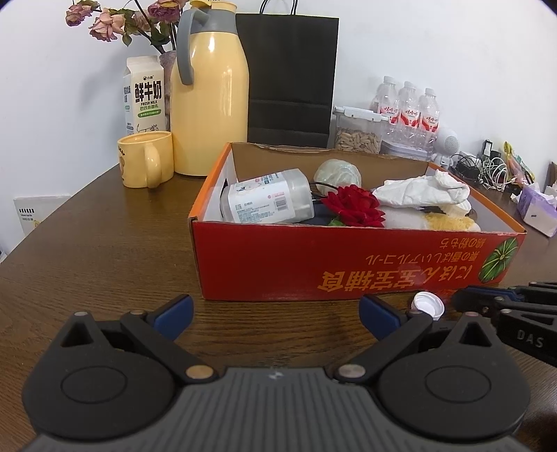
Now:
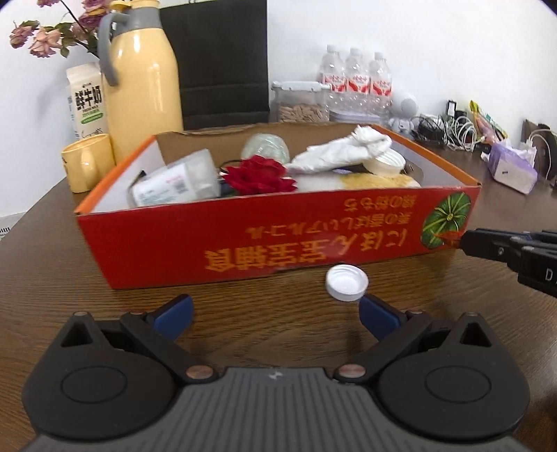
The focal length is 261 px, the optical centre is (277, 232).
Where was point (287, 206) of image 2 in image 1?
[403, 239]
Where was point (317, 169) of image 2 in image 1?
[404, 205]
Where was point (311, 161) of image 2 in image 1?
[398, 196]
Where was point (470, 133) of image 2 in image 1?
[503, 174]
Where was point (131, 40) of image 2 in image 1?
[207, 41]
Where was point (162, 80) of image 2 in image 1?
[235, 88]
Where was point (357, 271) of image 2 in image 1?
[433, 298]
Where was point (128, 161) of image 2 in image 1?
[218, 167]
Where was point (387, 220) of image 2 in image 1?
[463, 257]
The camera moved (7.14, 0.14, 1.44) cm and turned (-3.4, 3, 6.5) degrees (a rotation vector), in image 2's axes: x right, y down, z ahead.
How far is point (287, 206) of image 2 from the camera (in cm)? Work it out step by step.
In image 1: (403, 239)
Lens distortion: too large to triangulate
Depth ~ 15.3 cm
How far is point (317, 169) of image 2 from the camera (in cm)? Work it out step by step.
In image 1: (404, 205)
Lens distortion: too large to triangulate
Depth ~ 21.7 cm
